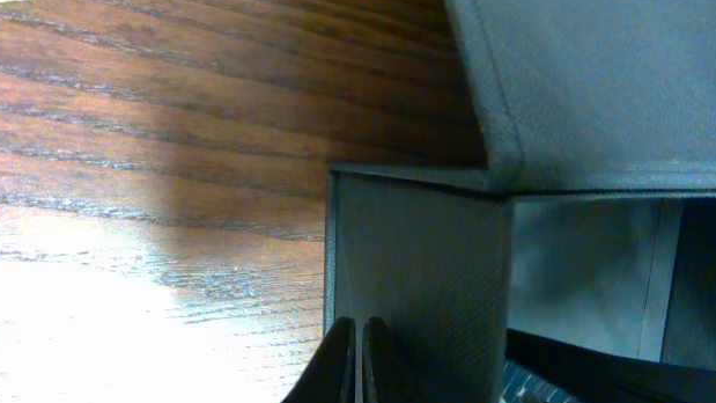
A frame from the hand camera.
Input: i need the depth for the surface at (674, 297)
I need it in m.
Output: approximately 0.191 meters
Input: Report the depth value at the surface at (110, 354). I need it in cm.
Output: approximately 11.1 centimeters
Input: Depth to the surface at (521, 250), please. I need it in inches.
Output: approximately 6.3 inches
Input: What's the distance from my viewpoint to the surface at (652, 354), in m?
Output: approximately 0.194 meters
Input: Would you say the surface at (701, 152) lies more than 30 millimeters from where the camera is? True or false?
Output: true
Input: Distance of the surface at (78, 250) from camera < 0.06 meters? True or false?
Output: false
